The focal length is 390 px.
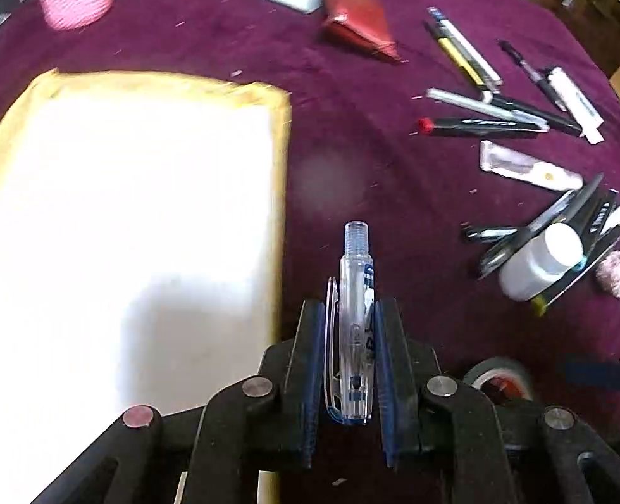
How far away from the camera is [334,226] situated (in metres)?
0.247

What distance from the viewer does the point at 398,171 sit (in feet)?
0.910

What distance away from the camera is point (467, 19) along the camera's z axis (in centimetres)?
43.3

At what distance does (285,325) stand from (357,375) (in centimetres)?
10.6

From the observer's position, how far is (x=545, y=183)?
0.952 feet

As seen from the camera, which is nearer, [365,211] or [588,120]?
[365,211]

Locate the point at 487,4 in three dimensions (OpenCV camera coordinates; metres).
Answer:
(0.279, -0.392, 0.480)

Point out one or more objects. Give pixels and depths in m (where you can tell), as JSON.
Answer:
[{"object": "clear pen", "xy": [357, 324]}, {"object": "purple cloth", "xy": [343, 140], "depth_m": 0.282}, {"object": "white box", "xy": [116, 267], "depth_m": 0.202}]

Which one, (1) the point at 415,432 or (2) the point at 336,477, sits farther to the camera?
(2) the point at 336,477

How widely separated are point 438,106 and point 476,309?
0.192 metres

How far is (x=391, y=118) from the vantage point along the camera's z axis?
0.994 feet

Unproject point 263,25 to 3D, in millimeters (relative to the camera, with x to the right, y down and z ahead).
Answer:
(-51, -222, 337)

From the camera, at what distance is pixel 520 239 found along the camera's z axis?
24.9 cm

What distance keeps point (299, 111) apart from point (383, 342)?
9.19 inches

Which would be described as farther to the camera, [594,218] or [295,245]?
[594,218]

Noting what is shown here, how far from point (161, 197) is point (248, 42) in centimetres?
19.1

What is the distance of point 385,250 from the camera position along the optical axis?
0.245 m

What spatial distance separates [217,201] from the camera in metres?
0.225
